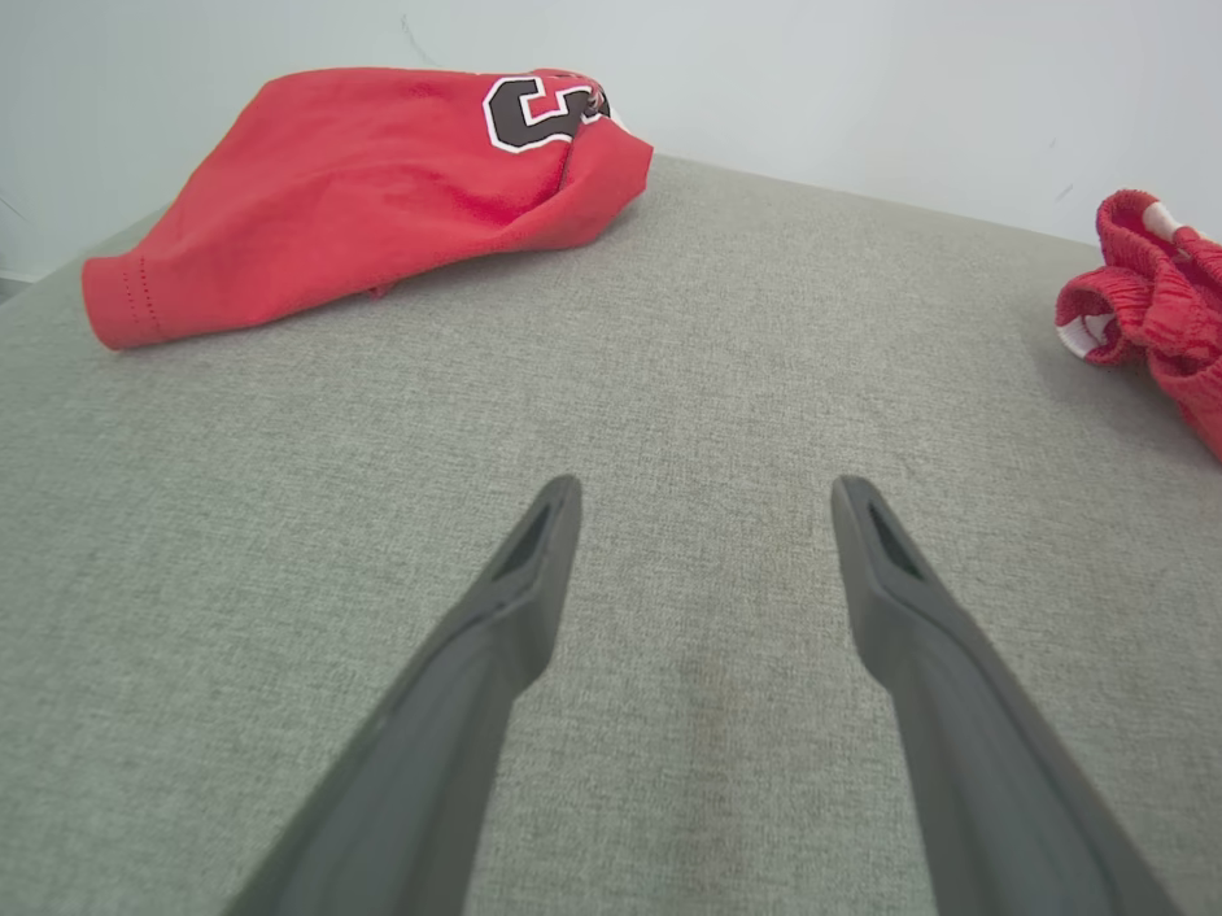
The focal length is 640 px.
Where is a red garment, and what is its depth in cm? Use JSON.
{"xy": [379, 174], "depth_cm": 23.5}
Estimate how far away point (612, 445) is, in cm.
19.5
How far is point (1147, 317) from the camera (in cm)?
20.5
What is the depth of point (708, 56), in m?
0.490
